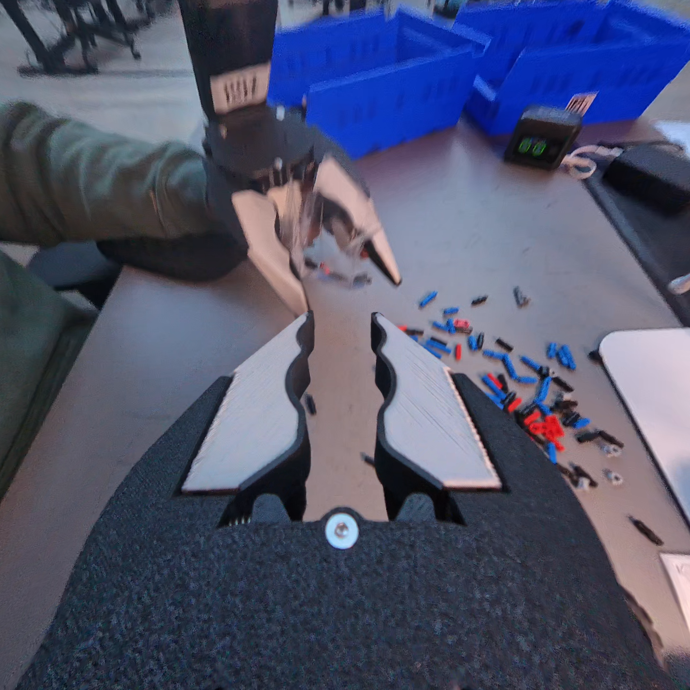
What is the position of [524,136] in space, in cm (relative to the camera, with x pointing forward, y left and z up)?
(39.1, -24.2, 28.3)

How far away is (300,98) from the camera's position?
1.641ft

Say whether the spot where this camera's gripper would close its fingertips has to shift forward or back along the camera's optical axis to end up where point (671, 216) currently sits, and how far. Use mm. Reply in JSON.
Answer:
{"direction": "forward", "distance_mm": 210}

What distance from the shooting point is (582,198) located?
1.269ft

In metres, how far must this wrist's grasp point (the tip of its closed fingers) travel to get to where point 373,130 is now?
0.387

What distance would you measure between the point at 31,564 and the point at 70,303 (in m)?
0.238

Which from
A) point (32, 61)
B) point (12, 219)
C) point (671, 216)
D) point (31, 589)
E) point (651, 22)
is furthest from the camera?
point (32, 61)

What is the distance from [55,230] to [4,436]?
22.6cm

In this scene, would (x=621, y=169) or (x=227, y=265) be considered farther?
(x=621, y=169)

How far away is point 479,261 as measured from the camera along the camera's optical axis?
33.1 cm

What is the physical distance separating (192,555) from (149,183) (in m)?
0.340

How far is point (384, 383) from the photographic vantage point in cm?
10.7

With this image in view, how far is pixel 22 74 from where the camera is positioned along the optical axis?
95.30 inches

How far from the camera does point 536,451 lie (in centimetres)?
7.0

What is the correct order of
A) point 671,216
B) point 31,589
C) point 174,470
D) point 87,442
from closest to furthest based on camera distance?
1. point 174,470
2. point 31,589
3. point 87,442
4. point 671,216

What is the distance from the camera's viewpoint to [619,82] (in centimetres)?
42.1

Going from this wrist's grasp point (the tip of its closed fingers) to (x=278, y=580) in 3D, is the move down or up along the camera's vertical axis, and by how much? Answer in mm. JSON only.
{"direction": "down", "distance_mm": 52}

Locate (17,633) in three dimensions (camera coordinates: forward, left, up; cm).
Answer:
(17.7, 20.1, -17.7)

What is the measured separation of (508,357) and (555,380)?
0.041 meters

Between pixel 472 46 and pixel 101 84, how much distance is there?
3.285 m

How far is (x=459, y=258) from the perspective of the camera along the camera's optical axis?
334mm

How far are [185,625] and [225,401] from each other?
0.166 ft

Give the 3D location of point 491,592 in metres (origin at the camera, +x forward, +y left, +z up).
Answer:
(0.045, -0.023, -0.038)

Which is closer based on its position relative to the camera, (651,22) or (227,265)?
(227,265)

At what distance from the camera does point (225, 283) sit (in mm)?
319

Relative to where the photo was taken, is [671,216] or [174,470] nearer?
[174,470]

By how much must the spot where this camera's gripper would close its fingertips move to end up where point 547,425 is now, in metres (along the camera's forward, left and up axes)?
(0.078, -0.162, -0.079)
